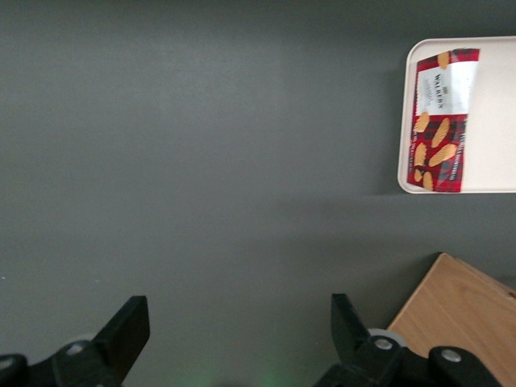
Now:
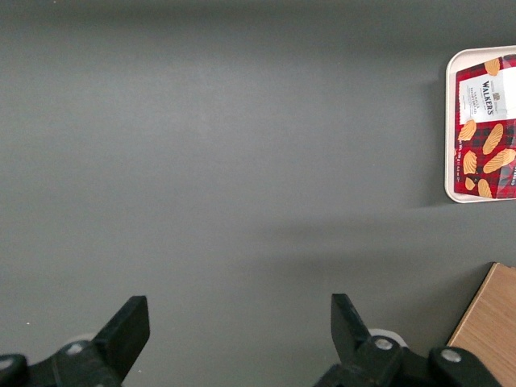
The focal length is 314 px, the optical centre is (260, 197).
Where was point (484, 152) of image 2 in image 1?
[433, 145]
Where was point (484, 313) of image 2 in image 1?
[423, 299]
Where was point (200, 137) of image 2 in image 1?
[160, 114]
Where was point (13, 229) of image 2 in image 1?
out of view
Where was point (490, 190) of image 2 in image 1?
[432, 183]
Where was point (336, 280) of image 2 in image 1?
[287, 259]
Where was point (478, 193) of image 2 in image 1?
[423, 185]
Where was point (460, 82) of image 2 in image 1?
[419, 73]
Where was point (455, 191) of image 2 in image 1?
[408, 181]
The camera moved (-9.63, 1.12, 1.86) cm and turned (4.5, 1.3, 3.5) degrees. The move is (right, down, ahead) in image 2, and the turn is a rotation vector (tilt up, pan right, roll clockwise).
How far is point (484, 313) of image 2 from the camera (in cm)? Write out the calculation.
In image 1: (423, 299)
Lens distortion: small
Corrected for the turn = (423, 299) rotated by (-4.5, -1.3, -3.5) degrees = (425, 315)
Shift in x = 425 - 484 = -59 px
Pixels from centre = 425 - 260 = 165 px
Depth = (focal length * move right - pixels from centre * move ahead) / shift = (314 * (-9.63) - 165 * 1.86) / (-59) = (-3023.82 - 306.9) / (-59) = -3330.72 / (-59) = 56.5 cm
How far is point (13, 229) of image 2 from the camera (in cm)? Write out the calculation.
In image 1: out of view, so can't triangulate
Depth ~ 57.6 cm
